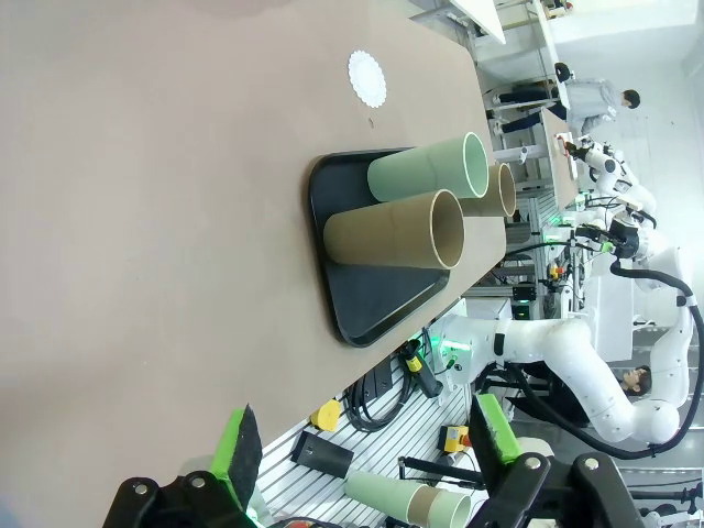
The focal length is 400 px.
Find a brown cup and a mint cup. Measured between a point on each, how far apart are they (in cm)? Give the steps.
Brown cup: at (416, 231), depth ≈ 39.9 cm
Mint cup: at (453, 165), depth ≈ 47.2 cm
Offset in the image plane ≈ 10.8 cm
Depth offset = 47.2 - 39.9 = 7.3 cm
Total distance = √(offset in the image plane² + depth offset²) = √(10.8² + 7.3²) = 13.0 cm
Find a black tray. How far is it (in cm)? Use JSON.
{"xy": [370, 297], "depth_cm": 57.2}
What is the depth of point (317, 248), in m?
0.489
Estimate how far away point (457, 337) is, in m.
1.020
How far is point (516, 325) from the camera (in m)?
0.950
